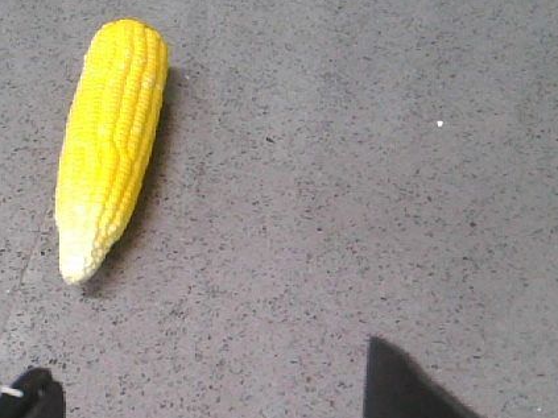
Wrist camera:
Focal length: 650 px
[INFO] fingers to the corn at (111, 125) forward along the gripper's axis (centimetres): 24.8
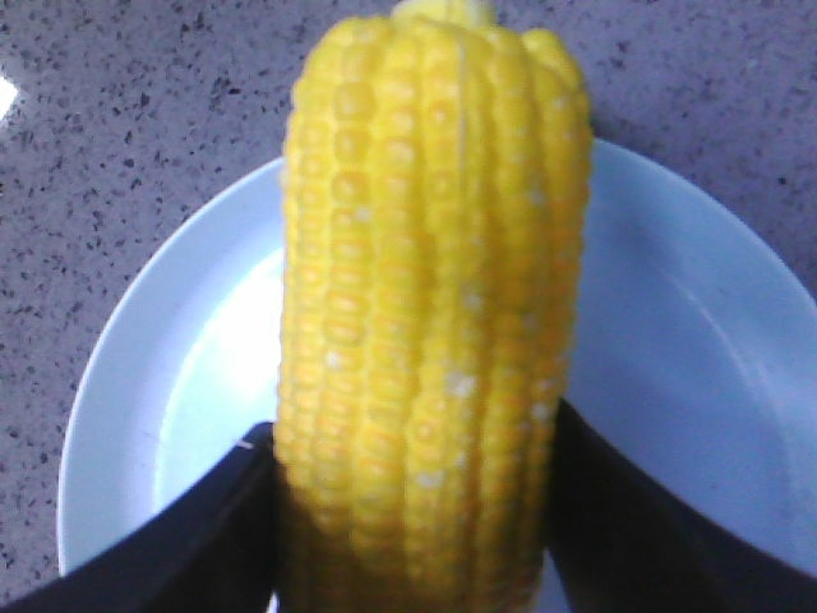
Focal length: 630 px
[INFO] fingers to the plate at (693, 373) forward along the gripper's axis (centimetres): 3.9
